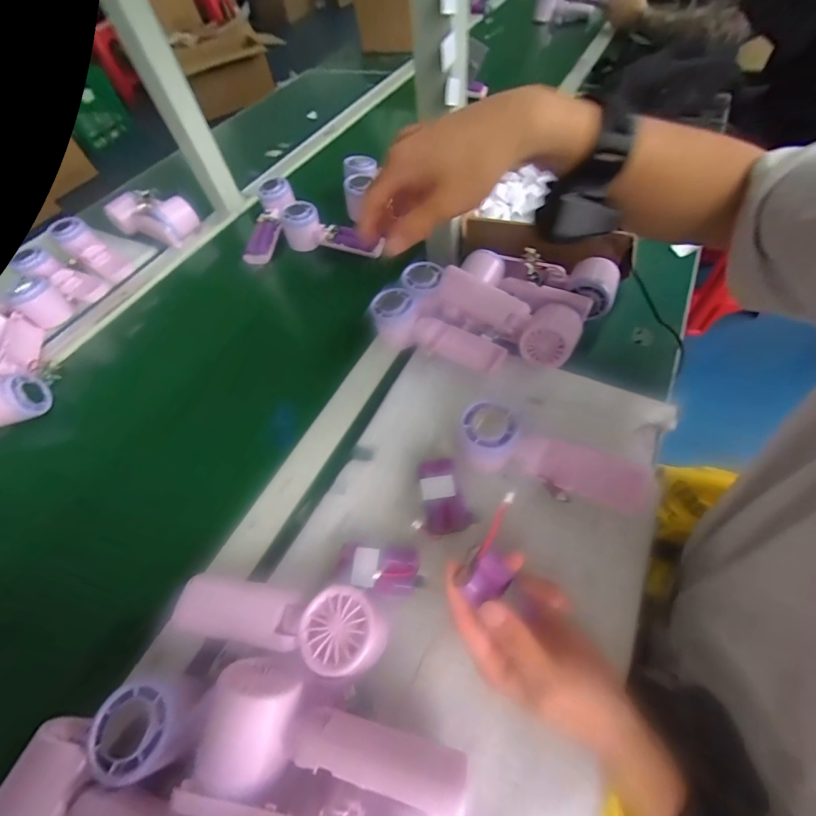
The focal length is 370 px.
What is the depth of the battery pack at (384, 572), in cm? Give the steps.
Opposite edges: (335, 572), (422, 577)
Real size ≈ 7.4 cm
Apparent size = √((422 − 335)² + (577 − 572)²) = 87 px
Depth = focal length × real size / apparent size = 370 × 7.4 / 87 = 31.5 cm
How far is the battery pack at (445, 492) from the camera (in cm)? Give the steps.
Opposite edges: (440, 458), (450, 534)
Real size ≈ 7.1 cm
Apparent size = √((450 − 440)² + (534 − 458)²) = 77 px
Depth = focal length × real size / apparent size = 370 × 7.1 / 77 = 34.1 cm
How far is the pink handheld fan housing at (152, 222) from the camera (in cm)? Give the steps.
Opposite edges: (105, 204), (197, 230)
Real size ≈ 16.4 cm
Apparent size = √((197 − 105)² + (230 − 204)²) = 96 px
Depth = focal length × real size / apparent size = 370 × 16.4 / 96 = 63.2 cm
